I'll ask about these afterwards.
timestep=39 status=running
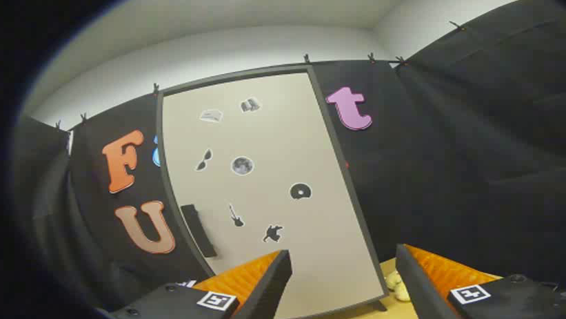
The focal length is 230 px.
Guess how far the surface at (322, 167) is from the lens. The scene depth at the surface at (322, 167) is 48.9 centimeters.
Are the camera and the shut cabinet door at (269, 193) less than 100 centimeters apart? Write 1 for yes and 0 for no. 1
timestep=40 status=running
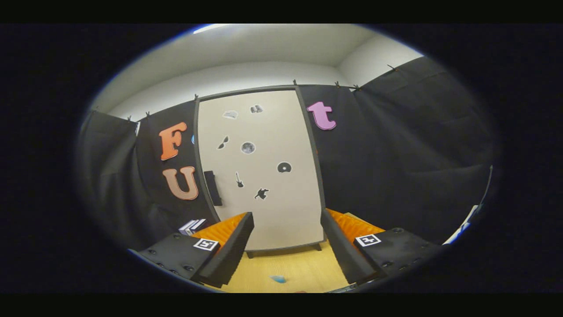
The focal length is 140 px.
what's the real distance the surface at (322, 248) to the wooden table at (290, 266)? The 3D distance between the surface at (322, 248) and the wooden table at (290, 266) comes to 20.0 centimeters.
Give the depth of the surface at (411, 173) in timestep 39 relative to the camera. In camera coordinates, the surface at (411, 173) in timestep 39 has a depth of 103.7 centimeters.
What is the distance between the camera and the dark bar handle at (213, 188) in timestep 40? The photo places the dark bar handle at (213, 188) in timestep 40 at a depth of 43.0 centimeters.
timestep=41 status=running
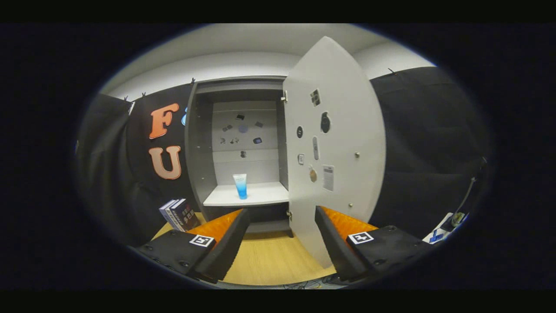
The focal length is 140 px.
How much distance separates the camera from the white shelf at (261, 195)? In this image, the depth of the white shelf at (261, 195) is roughly 64.9 centimeters.
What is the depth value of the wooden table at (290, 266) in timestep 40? Along the camera's viewing axis, the wooden table at (290, 266) in timestep 40 is 46.3 centimeters out.
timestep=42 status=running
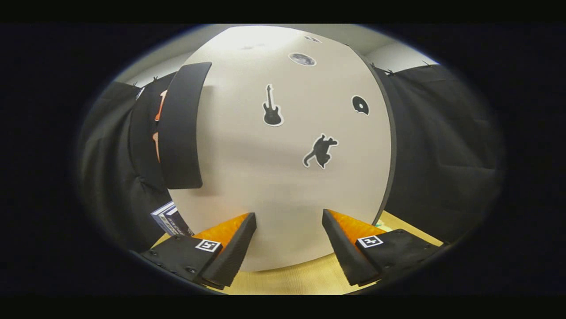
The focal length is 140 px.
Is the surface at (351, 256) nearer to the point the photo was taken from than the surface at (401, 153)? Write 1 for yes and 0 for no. 1
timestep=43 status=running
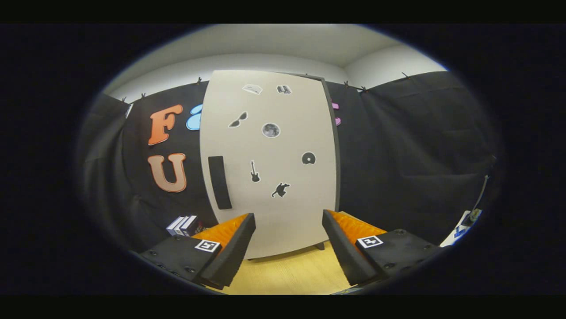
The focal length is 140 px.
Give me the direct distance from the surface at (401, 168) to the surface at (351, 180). distance from the surface at (401, 168) to the surface at (351, 180) is roughly 45.4 centimeters
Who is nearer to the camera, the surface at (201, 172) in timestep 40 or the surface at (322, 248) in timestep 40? In the depth comparison of the surface at (201, 172) in timestep 40 and the surface at (322, 248) in timestep 40, the closer one is the surface at (201, 172) in timestep 40.
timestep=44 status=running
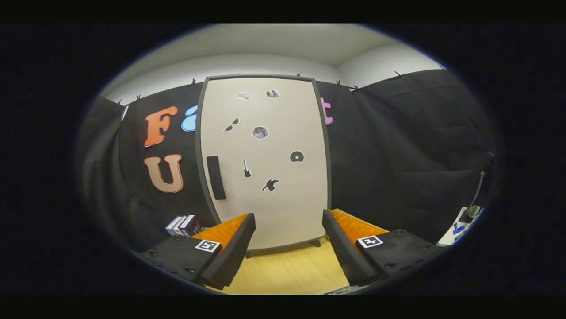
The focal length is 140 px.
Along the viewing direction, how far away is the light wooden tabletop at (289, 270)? From the lens, the light wooden tabletop at (289, 270) is about 41.6 centimeters away.
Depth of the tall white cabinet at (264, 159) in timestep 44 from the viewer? Along the camera's viewing axis, the tall white cabinet at (264, 159) in timestep 44 is 41.3 centimeters out.
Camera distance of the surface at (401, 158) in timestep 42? The depth of the surface at (401, 158) in timestep 42 is 77.5 centimeters.
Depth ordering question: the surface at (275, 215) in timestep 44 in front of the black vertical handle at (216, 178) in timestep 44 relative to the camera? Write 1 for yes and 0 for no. 0
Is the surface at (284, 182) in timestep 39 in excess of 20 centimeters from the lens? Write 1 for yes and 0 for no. 1
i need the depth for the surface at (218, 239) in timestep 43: The distance from the camera to the surface at (218, 239) in timestep 43 is 9.0 centimeters.
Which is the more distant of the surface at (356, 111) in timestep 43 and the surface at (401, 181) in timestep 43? For the surface at (356, 111) in timestep 43 versus the surface at (401, 181) in timestep 43, the deeper object is the surface at (356, 111) in timestep 43.
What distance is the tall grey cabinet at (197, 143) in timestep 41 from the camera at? The range from the camera to the tall grey cabinet at (197, 143) in timestep 41 is 54.2 centimeters.
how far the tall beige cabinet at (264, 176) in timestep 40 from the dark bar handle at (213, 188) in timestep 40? Measured point to point, the tall beige cabinet at (264, 176) in timestep 40 and the dark bar handle at (213, 188) in timestep 40 are 18.0 centimeters apart.
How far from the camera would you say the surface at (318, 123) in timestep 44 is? Seen from the camera, the surface at (318, 123) in timestep 44 lies at a depth of 45.3 centimeters.
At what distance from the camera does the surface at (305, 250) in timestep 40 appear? The camera sees the surface at (305, 250) in timestep 40 at a depth of 58.1 centimeters.
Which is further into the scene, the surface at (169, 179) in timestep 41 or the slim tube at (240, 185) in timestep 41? Out of the surface at (169, 179) in timestep 41 and the slim tube at (240, 185) in timestep 41, the one further from the camera is the surface at (169, 179) in timestep 41.
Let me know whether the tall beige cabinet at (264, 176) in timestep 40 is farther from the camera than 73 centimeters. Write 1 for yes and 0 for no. 0
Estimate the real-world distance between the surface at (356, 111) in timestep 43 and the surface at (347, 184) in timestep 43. As the crow flies, the surface at (356, 111) in timestep 43 to the surface at (347, 184) in timestep 43 is 76.2 centimeters.
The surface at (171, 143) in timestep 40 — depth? The estimated depth of the surface at (171, 143) in timestep 40 from the camera is 91.2 centimeters.
